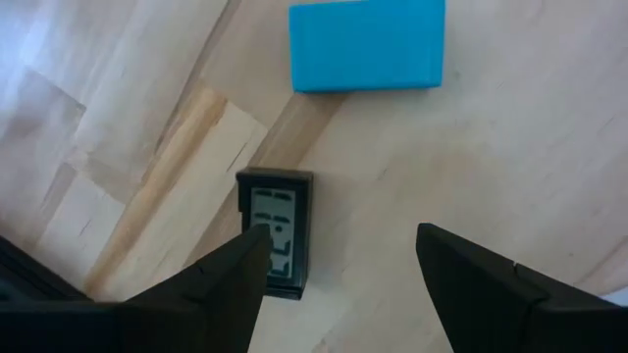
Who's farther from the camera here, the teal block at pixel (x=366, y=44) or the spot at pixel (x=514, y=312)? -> The teal block at pixel (x=366, y=44).
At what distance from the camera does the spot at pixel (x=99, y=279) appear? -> 18.3 cm.
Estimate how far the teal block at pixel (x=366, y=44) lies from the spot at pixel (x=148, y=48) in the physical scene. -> 10.3 cm.
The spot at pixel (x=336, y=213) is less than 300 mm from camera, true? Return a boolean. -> True
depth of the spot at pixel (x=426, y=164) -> 14.4 cm.
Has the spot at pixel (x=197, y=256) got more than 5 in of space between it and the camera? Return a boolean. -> True
